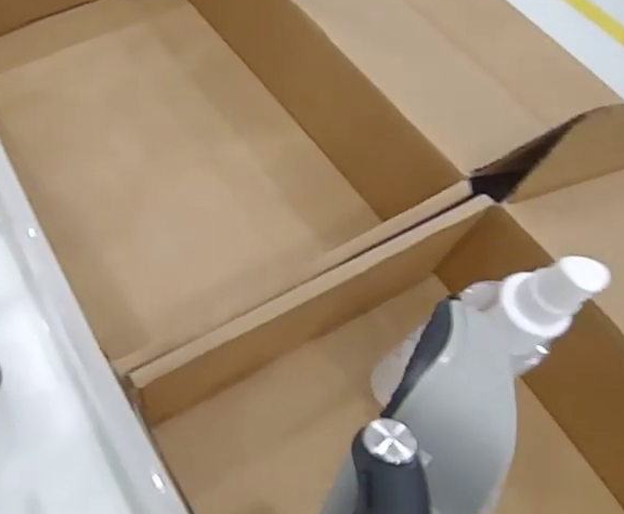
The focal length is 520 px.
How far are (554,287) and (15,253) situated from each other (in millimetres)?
278

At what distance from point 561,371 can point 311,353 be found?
134 mm

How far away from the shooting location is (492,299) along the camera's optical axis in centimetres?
21.9

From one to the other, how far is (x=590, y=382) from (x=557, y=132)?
129 mm

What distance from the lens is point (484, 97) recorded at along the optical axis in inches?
15.97

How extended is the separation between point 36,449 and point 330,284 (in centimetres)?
17.6

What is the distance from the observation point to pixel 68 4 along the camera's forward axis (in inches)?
15.53

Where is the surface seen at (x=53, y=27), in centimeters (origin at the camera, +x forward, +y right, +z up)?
(38.7, -20.2, 18.5)

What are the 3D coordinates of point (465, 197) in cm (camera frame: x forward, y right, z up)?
(30.4, 7.8, 3.1)

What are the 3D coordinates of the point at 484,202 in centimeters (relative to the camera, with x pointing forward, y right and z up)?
(30.0, 8.6, 2.8)

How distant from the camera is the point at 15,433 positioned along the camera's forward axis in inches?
9.52

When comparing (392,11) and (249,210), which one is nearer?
(249,210)

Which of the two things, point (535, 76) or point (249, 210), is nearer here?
point (249, 210)

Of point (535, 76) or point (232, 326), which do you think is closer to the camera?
point (232, 326)

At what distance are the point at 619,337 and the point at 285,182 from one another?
205mm

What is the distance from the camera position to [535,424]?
1.044 ft

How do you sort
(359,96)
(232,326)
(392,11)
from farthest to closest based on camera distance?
1. (392,11)
2. (359,96)
3. (232,326)

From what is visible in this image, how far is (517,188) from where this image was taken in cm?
30.1

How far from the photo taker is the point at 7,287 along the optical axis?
0.279m

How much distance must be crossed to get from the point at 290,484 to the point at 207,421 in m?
0.055

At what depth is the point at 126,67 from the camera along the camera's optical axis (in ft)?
1.252

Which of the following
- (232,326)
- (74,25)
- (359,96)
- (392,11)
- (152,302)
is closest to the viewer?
(232,326)

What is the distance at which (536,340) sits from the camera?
21.1cm
